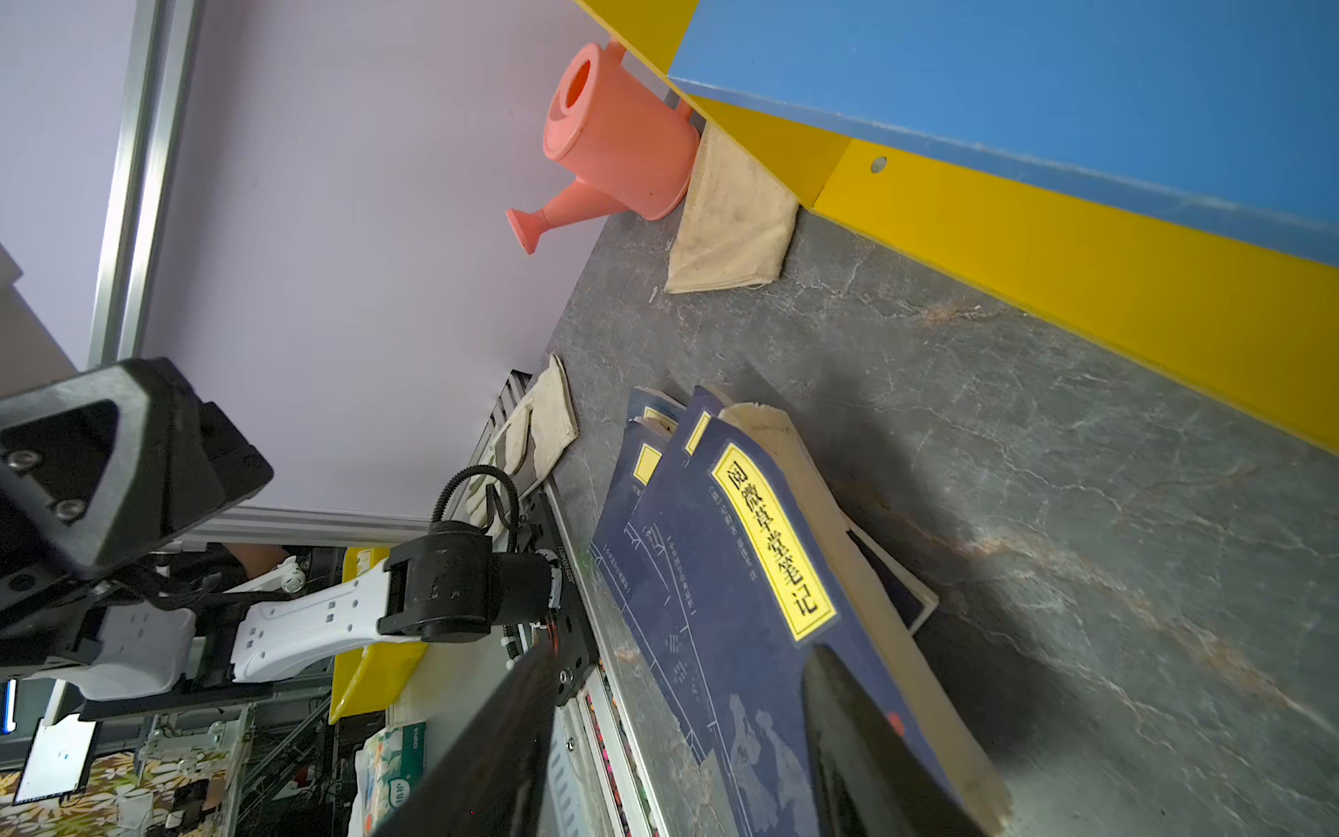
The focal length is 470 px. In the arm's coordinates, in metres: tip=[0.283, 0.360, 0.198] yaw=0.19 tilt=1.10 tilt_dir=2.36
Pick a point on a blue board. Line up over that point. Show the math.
Blue board: pixel (1164, 109)
Spot straight below the gripper: (976, 624)
Gap right in the picture ≈ 0.094 m
Gap up in the picture ≈ 0.094 m
Picture right, in the arm's axes = (cos(yaw), sin(yaw)) = (cos(0.19), sin(0.19)) = (0.982, 0.189)
Picture up, in the arm's axes = (-sin(yaw), cos(yaw)) = (-0.189, 0.982)
Move = gap right × picture right + gap up × picture up = 0.094 × (0.982, 0.189) + 0.094 × (-0.189, 0.982) = (0.075, 0.110) m
New position = tip + move = (0.283, 0.360) + (0.075, 0.110) = (0.358, 0.470) m
Distance to move = √(0.075² + 0.110²) = 0.133 m
Lined up before the move (within 0.02 m)? 0.133 ≥ 0.02, so no
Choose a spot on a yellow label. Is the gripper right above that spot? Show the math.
Yellow label: pixel (802, 597)
Spot straight below the gripper: (976, 624)
Gap right in the picture ≈ -0.057 m
Gap up in the picture ≈ 0.011 m
Picture right, in the arm's axes = (cos(yaw), sin(yaw)) = (cos(0.19), sin(0.19)) = (0.982, 0.189)
Picture up, in the arm's axes = (-sin(yaw), cos(yaw)) = (-0.189, 0.982)
Move = gap right × picture right + gap up × picture up = -0.057 × (0.982, 0.189) + 0.011 × (-0.189, 0.982) = (-0.058, 0.000) m
New position = tip + move = (0.283, 0.360) + (-0.058, 0.000) = (0.225, 0.360) m
Distance to move = √((-0.058)² + 0.000²) = 0.058 m
Lined up (within 0.02 m)? 0.058 ≥ 0.02, so no
